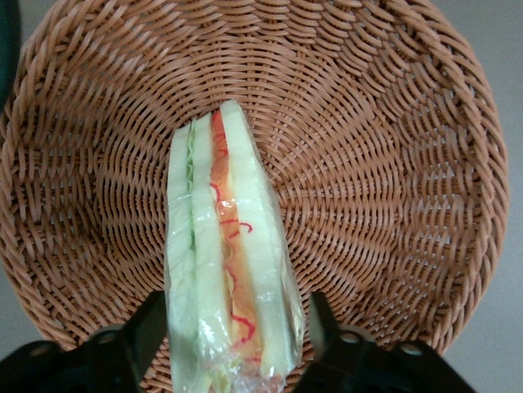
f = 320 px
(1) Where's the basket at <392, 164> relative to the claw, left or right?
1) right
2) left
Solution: 1)
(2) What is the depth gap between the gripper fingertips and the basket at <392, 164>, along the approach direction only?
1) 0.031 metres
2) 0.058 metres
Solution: 2)
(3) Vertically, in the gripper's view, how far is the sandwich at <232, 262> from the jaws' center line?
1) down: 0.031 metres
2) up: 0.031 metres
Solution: 2)
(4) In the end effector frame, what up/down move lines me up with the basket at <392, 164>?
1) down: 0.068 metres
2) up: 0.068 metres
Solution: 2)
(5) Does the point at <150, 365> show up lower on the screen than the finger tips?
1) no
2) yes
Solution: 2)
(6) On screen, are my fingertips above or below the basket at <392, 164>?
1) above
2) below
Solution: 2)
